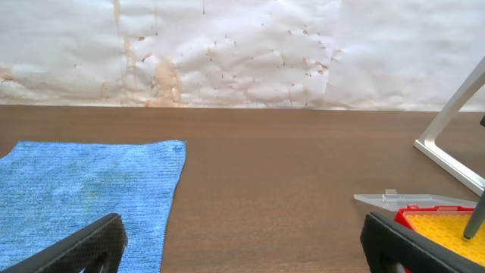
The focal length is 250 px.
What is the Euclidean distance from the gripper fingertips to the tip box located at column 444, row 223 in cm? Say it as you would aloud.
twenty-six centimetres

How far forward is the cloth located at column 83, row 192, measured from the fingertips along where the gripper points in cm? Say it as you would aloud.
eighteen centimetres

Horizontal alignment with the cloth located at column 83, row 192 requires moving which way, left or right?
left

